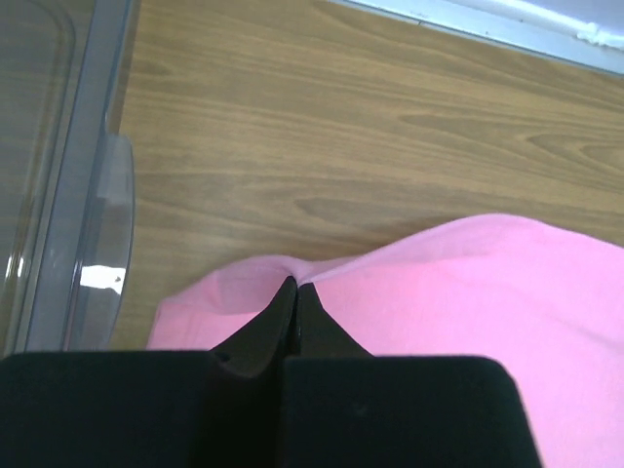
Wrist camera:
the depth at the spot at (281, 142)? Answer in a sentence. Answer: As far as I can tell, the spot at (281, 142) is 240 mm from the camera.
Tell me by how much the spot at (603, 36) is farther from the camera than the spot at (221, 83). Answer in a sentence. Answer: How much farther the spot at (603, 36) is than the spot at (221, 83) from the camera: 76 mm.
please estimate depth for the pinched pink cloth at pixel (300, 266)
Answer in a sentence. Answer: The pinched pink cloth at pixel (300, 266) appears at a camera distance of 232 mm.
Distance from camera to the spot at (113, 225) minus distance to the spot at (81, 141): what is it? Answer in a sentence. Answer: The range offset of the spot at (113, 225) beyond the spot at (81, 141) is 81 mm.
Tell me the distance between the spot at (143, 22) and the pinched pink cloth at pixel (300, 266). Answer in a sentence. Answer: A straight line from the spot at (143, 22) to the pinched pink cloth at pixel (300, 266) would be 178 mm long.
Report the depth value at the spot at (143, 22). Tell me briefly. Answer: The spot at (143, 22) is at a depth of 231 mm.
Where along the depth axis is the spot at (230, 104), counting from the camera? Answer in a sentence. Answer: The range from the camera to the spot at (230, 104) is 237 mm.
